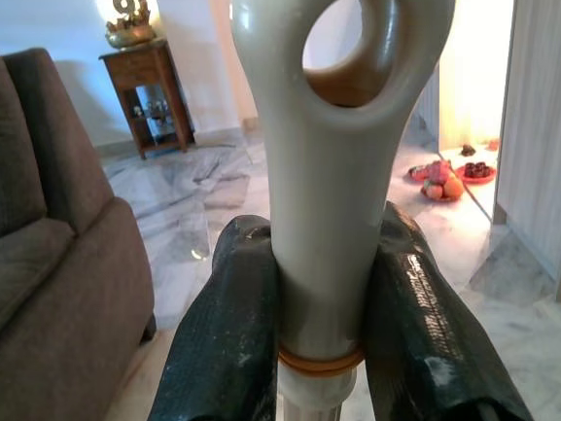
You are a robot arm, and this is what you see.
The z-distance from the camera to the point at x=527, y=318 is one hundred two centimetres.
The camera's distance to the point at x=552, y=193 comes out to ninety-nine centimetres.
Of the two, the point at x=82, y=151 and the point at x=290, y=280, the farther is the point at x=82, y=151.
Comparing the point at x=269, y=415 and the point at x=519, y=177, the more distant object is the point at x=519, y=177.
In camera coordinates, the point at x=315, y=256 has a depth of seven centimetres.
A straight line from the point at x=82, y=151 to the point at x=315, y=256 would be one hundred centimetres long.
